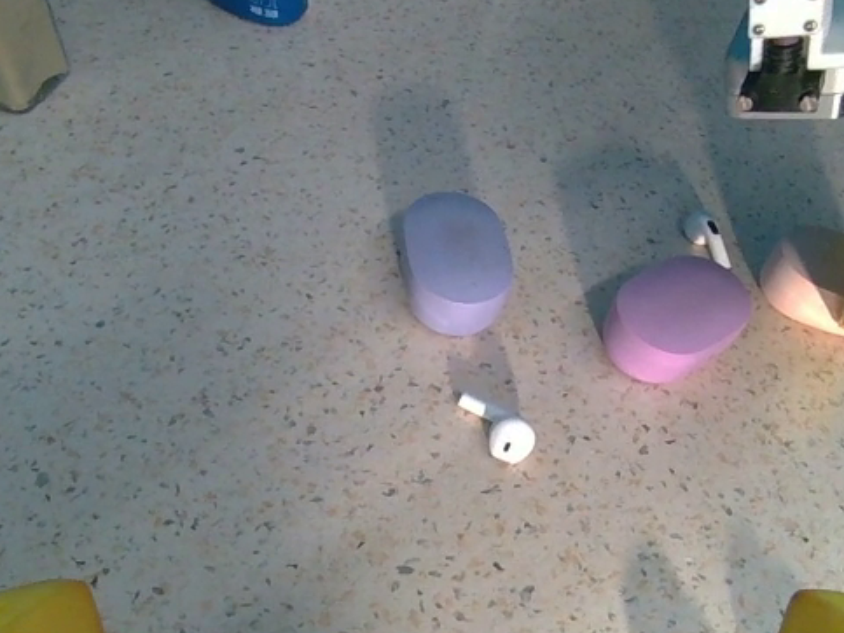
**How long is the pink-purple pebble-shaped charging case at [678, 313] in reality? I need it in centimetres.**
6.0 cm

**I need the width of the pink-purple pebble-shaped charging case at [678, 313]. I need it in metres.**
0.041 m

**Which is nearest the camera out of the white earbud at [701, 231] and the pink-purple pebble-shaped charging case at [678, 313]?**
the pink-purple pebble-shaped charging case

